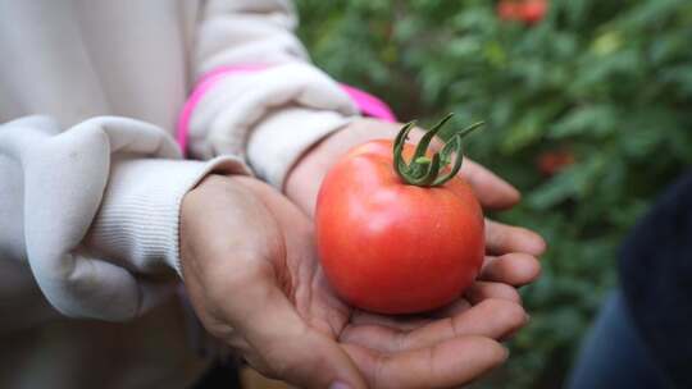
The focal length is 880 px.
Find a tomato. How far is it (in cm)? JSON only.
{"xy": [397, 230], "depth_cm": 38.9}
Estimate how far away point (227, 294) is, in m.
0.356
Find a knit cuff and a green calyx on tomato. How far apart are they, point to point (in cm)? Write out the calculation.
Knit cuff: pixel (149, 210), depth ≈ 38.9 cm
Green calyx on tomato: pixel (427, 164), depth ≈ 40.0 cm
Gap across the image ≈ 12.5 cm
Depth gap = 40.0 − 38.9 = 1.1 cm
Distance = √(gap across the image² + depth gap²) = √(12.5² + 1.1²) = 12.5 cm
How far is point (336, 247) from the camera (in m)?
0.398
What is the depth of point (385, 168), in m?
0.407
